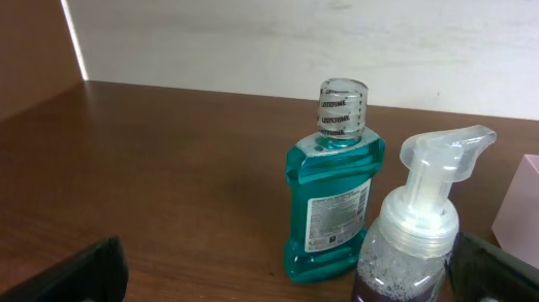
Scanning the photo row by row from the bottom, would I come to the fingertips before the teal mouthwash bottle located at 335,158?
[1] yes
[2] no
1
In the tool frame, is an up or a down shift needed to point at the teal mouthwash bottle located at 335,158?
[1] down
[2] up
1
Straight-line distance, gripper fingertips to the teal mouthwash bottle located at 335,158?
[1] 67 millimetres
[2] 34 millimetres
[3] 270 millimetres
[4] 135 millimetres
4
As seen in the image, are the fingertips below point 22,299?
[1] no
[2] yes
1
